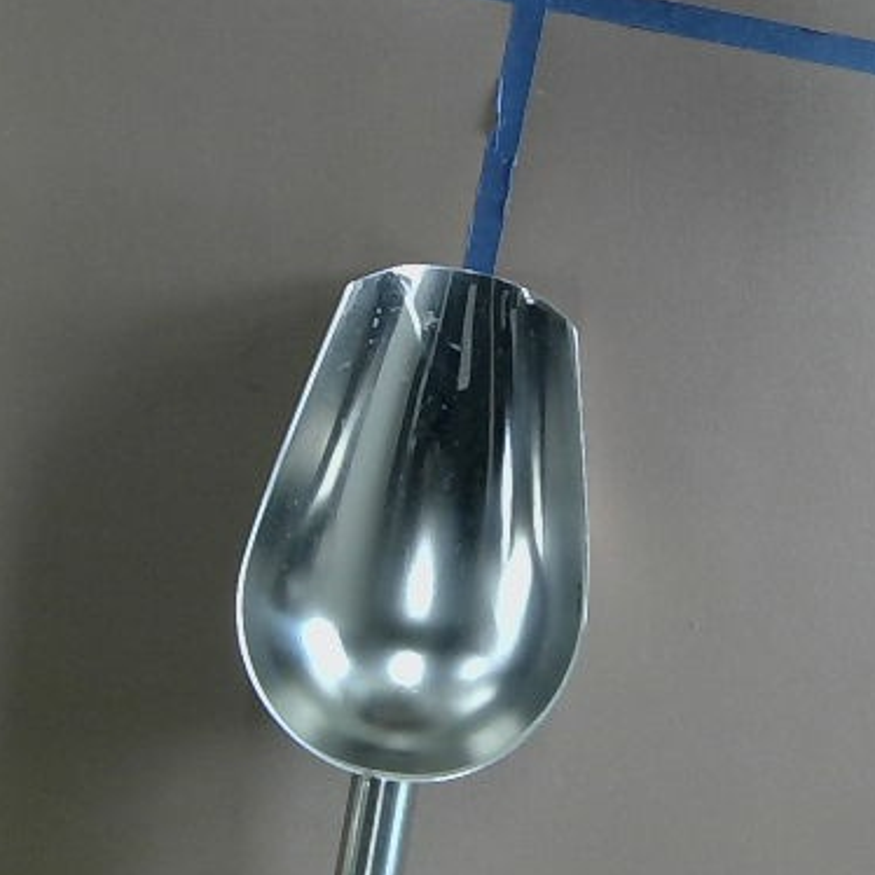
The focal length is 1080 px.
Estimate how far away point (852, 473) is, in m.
0.348
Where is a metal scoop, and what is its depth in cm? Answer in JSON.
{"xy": [412, 586], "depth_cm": 31.6}
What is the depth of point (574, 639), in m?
0.312
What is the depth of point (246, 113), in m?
0.340
